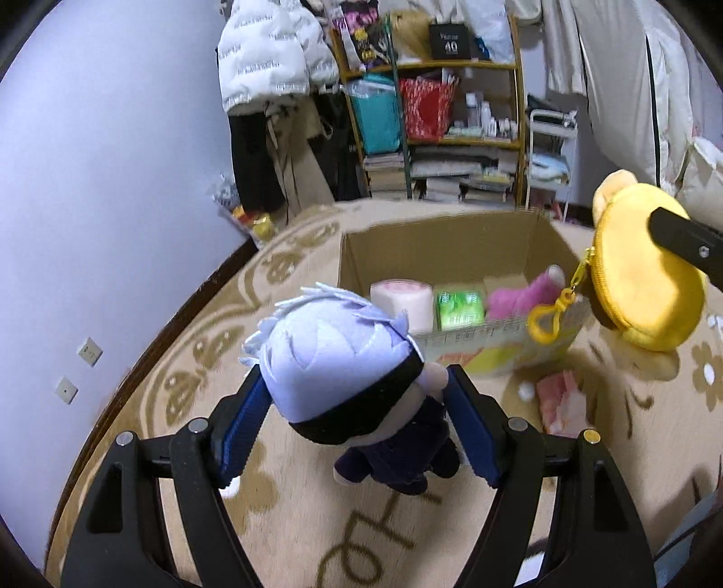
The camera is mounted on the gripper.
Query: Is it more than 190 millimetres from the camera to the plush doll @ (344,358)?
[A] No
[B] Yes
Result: A
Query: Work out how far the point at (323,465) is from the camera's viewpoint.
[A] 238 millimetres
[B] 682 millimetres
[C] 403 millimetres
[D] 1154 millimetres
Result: A
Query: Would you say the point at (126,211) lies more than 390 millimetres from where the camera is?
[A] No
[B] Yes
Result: B
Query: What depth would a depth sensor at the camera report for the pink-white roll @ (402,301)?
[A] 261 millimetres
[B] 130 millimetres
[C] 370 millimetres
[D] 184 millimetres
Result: A
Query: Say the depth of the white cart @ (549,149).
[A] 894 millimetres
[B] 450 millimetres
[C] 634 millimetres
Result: A
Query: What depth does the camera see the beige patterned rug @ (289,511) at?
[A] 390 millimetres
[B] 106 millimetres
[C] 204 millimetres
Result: C
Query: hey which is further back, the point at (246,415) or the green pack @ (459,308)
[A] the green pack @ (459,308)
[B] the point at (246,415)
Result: A
